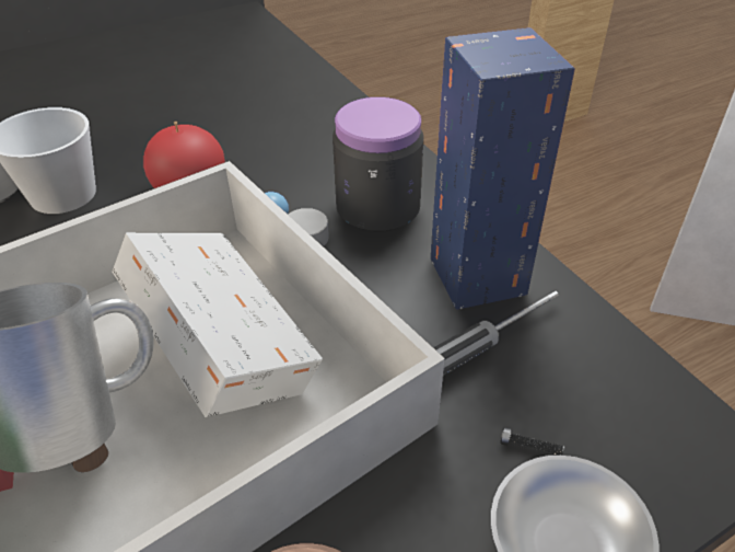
The depth of pixel (47, 261) is twenty-two inches.
The segment joining pixel (522, 158) and pixel (349, 174) has a length of seven inches.
The z-distance from the camera to the bolt at pixel (529, 443) is nineteen inches.
In the real scene, the mug at pixel (42, 371) and the bolt at pixel (529, 443) are separated by thirteen inches, point to point.
